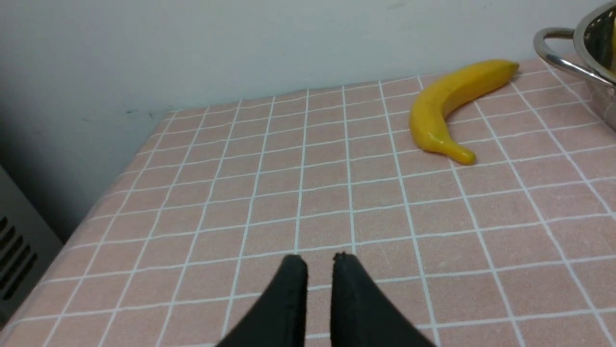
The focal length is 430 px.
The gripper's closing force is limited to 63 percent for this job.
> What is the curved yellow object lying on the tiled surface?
A banana
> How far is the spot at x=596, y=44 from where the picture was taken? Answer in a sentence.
It's about 41.2 cm away.
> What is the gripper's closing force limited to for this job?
It is limited to 63 percent.
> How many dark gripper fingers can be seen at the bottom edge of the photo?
There are two dark gripper fingers.
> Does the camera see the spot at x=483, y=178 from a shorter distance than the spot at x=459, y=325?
nope
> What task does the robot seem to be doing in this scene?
Picking up or moving kitchen items on a counter
